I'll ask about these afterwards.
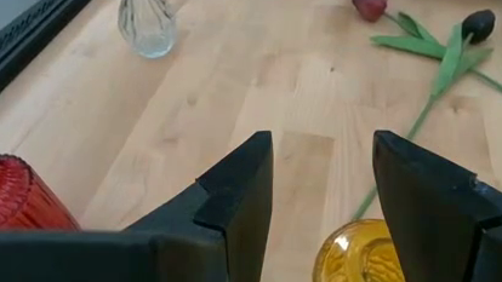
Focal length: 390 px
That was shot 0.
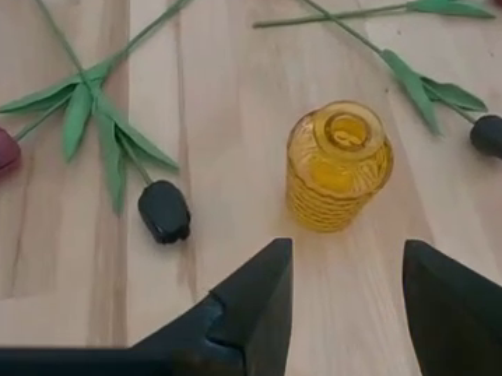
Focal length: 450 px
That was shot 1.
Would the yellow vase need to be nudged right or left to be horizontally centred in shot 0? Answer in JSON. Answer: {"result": "left"}
